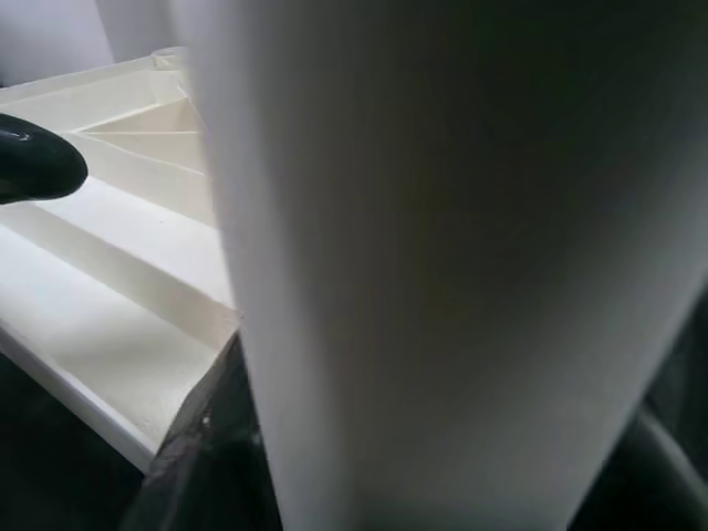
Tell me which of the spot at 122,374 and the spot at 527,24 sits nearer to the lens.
The spot at 527,24
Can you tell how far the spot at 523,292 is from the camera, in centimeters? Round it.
Approximately 5 cm
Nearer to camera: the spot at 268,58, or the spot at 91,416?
The spot at 268,58
